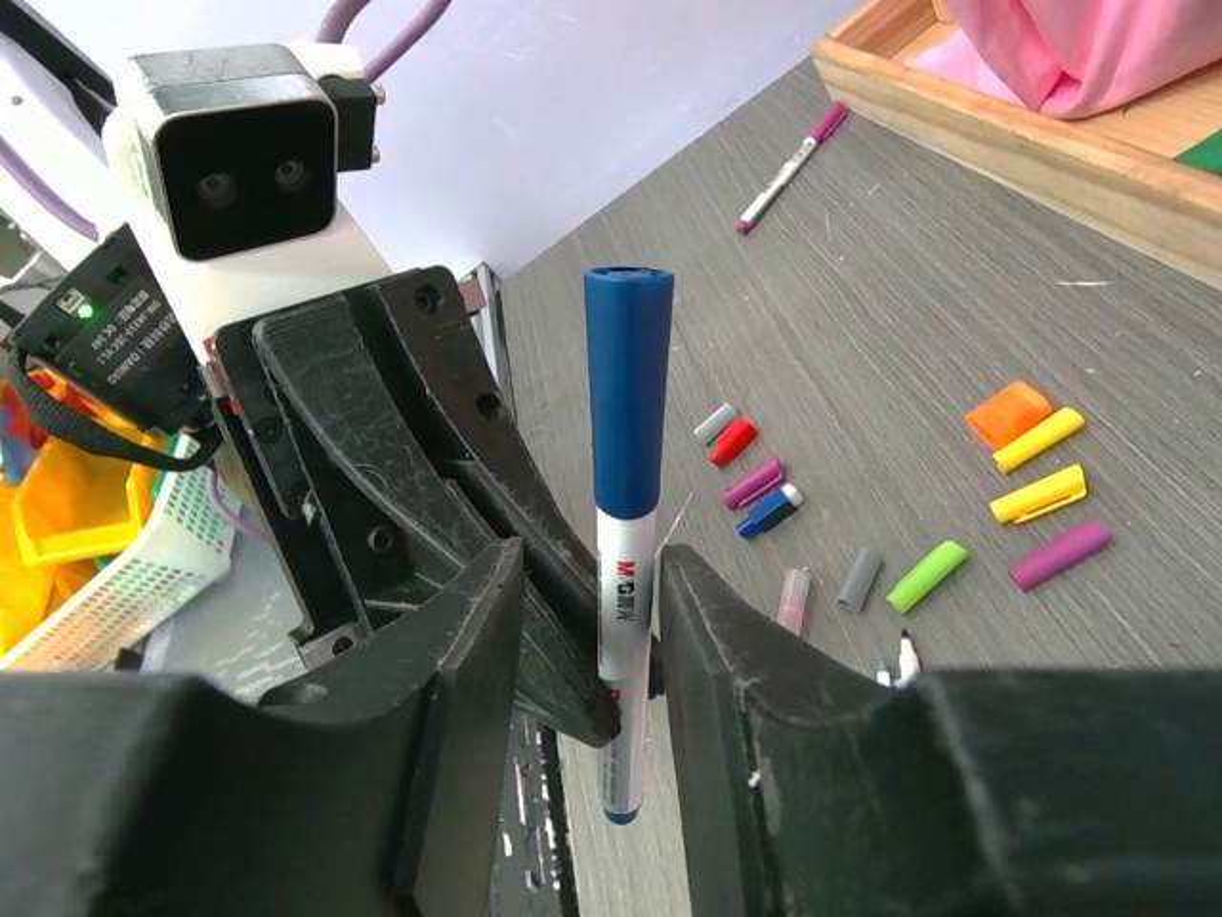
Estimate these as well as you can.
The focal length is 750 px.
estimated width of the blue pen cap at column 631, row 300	1.1 cm
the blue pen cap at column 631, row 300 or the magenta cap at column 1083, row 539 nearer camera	the blue pen cap
